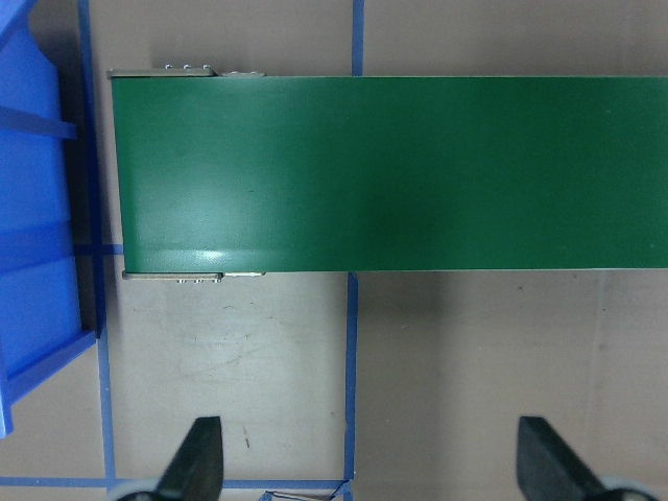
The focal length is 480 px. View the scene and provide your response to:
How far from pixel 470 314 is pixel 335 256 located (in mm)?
163

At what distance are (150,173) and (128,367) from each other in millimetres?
205

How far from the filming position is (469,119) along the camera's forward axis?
1.229 ft

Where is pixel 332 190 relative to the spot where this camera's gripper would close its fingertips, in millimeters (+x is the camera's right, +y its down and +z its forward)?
(-16, -106, 221)

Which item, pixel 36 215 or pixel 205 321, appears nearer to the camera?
pixel 36 215

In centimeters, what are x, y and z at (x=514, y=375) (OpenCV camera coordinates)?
(17.5, 12.1, 47.9)

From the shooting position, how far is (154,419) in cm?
47.9

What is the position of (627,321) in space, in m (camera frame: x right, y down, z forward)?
(0.285, 0.068, 0.474)

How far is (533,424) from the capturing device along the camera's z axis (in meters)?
0.138

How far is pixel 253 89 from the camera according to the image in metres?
0.367

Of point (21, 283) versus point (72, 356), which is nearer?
point (21, 283)

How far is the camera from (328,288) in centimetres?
46.2

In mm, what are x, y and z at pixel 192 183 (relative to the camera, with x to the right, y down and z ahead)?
(-112, -54, 378)

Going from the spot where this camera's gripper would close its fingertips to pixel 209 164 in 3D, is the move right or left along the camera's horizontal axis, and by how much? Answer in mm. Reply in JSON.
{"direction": "left", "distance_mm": 111}

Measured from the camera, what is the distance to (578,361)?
47.9 centimetres

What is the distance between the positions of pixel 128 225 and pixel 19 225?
7.7 cm

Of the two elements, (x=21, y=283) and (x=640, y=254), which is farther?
(x=640, y=254)

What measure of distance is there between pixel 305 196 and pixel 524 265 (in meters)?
0.186

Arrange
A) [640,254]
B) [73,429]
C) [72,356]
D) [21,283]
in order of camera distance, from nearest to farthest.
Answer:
[21,283] < [640,254] < [72,356] < [73,429]

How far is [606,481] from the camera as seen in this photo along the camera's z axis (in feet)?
1.636

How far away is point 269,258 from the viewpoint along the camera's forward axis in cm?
38.8

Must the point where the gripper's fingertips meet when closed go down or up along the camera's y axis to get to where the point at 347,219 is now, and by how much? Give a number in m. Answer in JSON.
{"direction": "up", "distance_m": 0.084}

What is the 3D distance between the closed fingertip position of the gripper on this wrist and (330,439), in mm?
351

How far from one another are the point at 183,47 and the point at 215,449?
0.387 meters

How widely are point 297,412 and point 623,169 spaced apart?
0.362 meters

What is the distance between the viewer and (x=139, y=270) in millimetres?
388

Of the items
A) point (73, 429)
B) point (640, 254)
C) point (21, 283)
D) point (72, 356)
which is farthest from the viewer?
point (73, 429)
